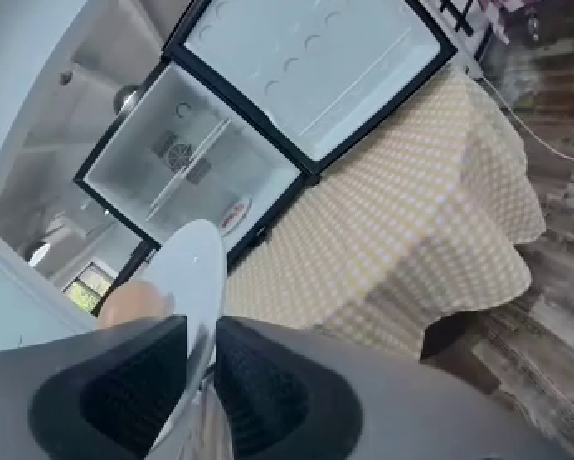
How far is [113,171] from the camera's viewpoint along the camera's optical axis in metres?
0.585

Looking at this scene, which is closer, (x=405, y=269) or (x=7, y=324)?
(x=405, y=269)

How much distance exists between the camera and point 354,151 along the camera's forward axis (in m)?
0.571

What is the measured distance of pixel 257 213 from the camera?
2.174 ft

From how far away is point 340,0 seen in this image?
36.5 cm

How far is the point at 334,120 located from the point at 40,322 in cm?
178.9

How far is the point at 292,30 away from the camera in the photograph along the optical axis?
401mm

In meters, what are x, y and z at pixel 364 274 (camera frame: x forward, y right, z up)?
(0.355, 0.105, -0.061)

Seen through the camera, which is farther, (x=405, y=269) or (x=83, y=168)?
(x=83, y=168)

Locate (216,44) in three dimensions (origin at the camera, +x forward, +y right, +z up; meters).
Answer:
(0.406, -0.119, 0.373)

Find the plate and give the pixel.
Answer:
[189,261]

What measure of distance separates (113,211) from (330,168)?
0.555m

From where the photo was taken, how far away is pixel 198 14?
36.5 centimetres

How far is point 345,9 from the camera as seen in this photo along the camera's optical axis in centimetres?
37.5

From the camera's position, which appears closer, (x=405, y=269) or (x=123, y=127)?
(x=405, y=269)

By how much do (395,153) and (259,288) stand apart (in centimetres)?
37.0

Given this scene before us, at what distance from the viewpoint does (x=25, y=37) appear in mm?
687

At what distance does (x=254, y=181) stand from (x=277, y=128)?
0.303 m
